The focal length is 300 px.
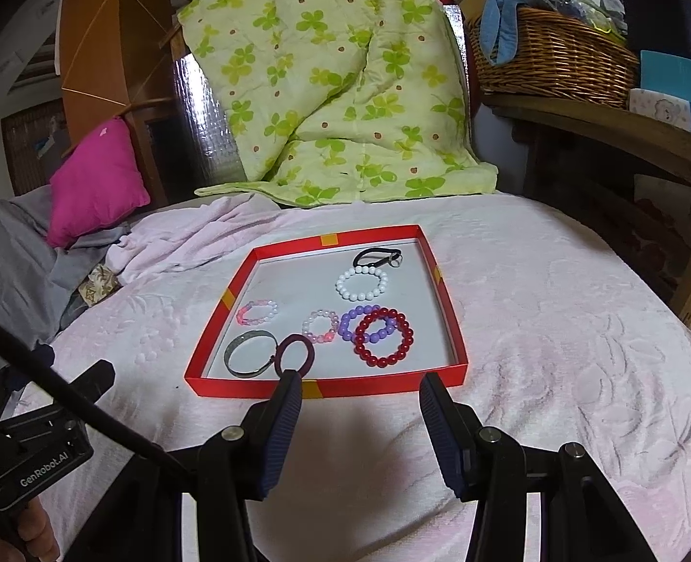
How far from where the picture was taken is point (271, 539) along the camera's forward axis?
14.8 cm

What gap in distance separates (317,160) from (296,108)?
182 mm

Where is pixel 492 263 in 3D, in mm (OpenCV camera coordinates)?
(206, -26, 382)

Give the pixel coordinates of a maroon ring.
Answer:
(296, 355)

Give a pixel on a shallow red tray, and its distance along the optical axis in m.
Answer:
[443, 292], 0.311 m

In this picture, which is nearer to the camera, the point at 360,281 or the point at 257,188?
the point at 360,281

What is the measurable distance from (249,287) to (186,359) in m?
0.14

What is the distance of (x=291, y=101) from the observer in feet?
2.48

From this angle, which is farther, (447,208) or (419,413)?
(447,208)

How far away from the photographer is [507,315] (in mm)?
297

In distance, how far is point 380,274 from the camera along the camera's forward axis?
0.38 metres

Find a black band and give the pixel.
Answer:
(377, 257)

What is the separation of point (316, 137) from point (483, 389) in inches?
31.56

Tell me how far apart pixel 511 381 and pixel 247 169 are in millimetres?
903

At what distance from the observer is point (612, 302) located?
0.28 metres

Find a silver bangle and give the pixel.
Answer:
(249, 360)

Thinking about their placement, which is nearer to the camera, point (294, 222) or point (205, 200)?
point (294, 222)

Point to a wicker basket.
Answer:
(552, 50)

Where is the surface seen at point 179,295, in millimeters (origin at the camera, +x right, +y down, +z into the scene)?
(-279, 21, 445)

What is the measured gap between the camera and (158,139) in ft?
2.70

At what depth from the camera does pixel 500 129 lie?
847mm

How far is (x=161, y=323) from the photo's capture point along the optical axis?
38.2 centimetres
